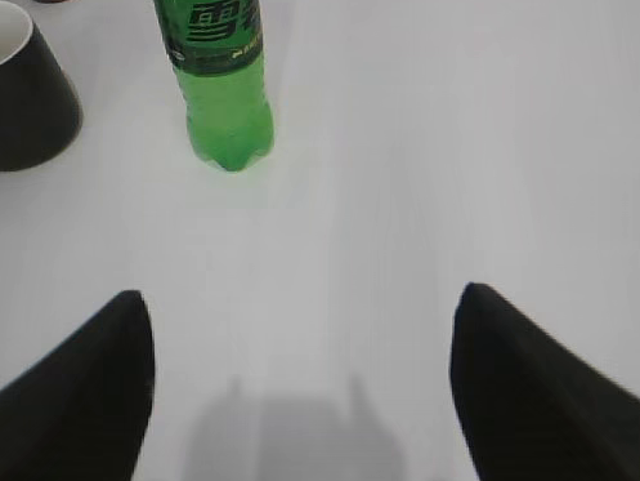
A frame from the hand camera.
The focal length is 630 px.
The distance from the camera to the spot at pixel (x=298, y=285) is 0.38m.
Depth-wise, of the spot at pixel (x=66, y=372) and the spot at pixel (x=348, y=35), the nearer is the spot at pixel (x=66, y=372).
Looking at the spot at pixel (x=577, y=415) and the spot at pixel (x=609, y=25), the camera sits closer to the spot at pixel (x=577, y=415).
